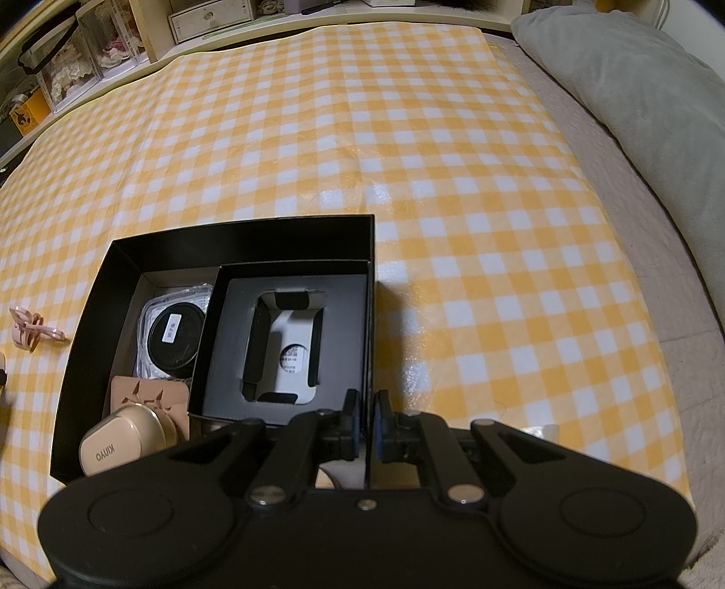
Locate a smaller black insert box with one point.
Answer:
[290,335]

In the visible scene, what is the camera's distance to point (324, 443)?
0.281 ft

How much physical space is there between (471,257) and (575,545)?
8.96 inches

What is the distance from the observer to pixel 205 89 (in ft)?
1.19

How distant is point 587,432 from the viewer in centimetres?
18.3

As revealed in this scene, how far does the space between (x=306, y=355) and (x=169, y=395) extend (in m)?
0.09

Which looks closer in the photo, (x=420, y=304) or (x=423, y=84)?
(x=420, y=304)

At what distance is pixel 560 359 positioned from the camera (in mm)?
207

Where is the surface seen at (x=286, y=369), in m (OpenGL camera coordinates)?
(-0.050, -0.034, -0.199)

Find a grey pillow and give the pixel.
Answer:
[635, 82]

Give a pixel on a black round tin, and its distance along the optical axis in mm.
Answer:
(175, 338), 189 mm

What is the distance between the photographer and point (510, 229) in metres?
0.26

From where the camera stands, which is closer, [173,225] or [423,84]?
[173,225]

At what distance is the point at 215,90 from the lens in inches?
14.18

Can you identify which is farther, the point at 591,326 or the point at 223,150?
the point at 223,150

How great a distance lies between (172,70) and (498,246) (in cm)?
56.7

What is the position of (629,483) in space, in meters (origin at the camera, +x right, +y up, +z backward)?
(0.054, -0.035, -0.048)

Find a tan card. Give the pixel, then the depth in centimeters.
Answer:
(150, 397), 18.0 centimeters

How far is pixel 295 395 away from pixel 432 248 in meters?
0.15

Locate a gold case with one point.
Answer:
(123, 446)

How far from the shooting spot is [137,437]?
0.14 metres

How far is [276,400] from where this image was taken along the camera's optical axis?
0.18 m
